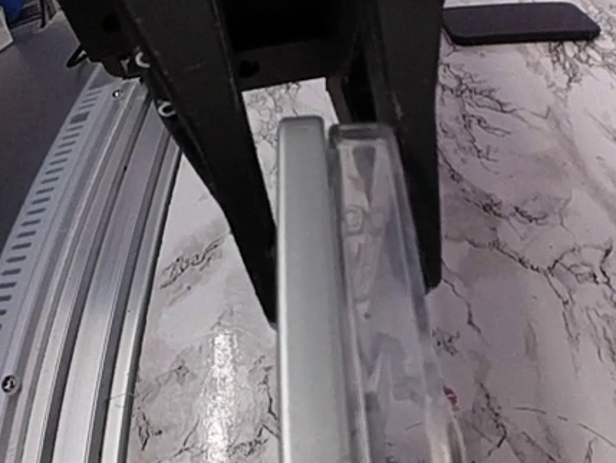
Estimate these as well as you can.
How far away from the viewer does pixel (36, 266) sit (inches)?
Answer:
Around 11in.
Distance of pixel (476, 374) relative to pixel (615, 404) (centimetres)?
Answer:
Around 7cm.
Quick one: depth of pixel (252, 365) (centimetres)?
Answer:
Around 22cm.
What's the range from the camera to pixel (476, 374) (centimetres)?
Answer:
Around 20cm.
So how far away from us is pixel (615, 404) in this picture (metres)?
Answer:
Around 0.18m.
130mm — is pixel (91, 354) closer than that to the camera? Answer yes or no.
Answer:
No.
